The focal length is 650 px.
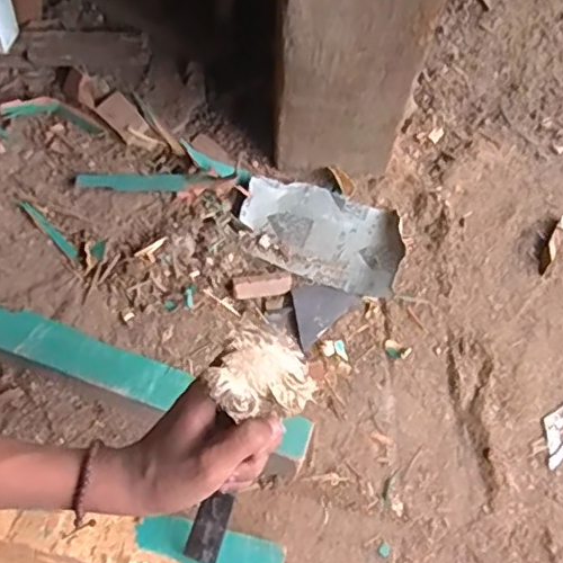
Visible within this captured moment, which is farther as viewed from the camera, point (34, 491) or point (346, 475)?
point (346, 475)

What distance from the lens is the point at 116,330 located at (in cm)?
61.4

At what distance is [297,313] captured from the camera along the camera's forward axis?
61.7 centimetres

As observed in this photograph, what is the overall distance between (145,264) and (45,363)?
0.417 ft

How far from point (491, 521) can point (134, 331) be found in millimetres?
370

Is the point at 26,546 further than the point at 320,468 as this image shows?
No

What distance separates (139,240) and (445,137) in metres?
0.34

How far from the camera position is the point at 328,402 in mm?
593

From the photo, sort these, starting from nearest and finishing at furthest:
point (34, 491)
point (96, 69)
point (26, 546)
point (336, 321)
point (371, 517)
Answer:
point (34, 491) < point (26, 546) < point (371, 517) < point (336, 321) < point (96, 69)

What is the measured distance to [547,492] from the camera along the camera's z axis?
1.874 ft

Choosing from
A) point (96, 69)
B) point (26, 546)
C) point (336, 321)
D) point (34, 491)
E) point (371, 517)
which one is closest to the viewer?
point (34, 491)

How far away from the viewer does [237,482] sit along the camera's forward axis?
41.1 cm

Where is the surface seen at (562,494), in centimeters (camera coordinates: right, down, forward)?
(25.6, 19.4, 57.2)

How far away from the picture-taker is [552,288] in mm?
642

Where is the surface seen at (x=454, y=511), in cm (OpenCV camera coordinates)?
(15.4, 20.5, 56.2)

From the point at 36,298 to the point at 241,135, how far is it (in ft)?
0.86

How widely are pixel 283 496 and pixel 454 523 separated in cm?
15.4

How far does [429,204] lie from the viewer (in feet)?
2.17

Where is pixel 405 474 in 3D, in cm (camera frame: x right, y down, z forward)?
(11.2, 17.4, 57.0)

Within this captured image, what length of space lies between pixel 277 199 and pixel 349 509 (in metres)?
0.31

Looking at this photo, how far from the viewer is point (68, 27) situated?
28.07 inches

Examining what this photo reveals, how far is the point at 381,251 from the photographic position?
64.4cm

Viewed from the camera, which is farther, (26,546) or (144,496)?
(26,546)
